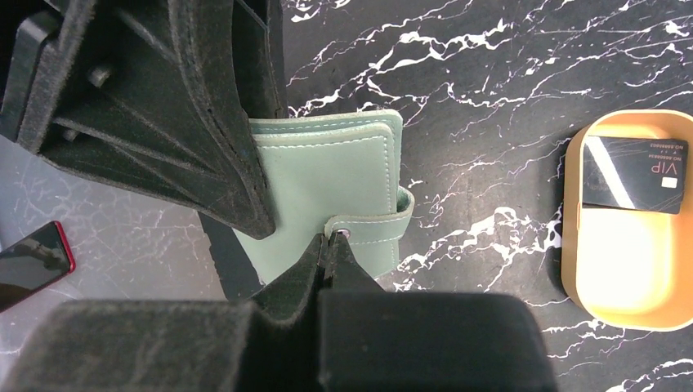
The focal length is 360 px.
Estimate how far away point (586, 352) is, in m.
0.347
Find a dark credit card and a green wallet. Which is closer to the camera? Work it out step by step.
Dark credit card: pixel (633, 167), depth ≈ 32.0 cm
Green wallet: pixel (330, 155), depth ≈ 12.1 cm
Depths: 12.1 < 32.0
Closer: green wallet
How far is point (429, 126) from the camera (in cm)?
38.2
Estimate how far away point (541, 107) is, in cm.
36.0
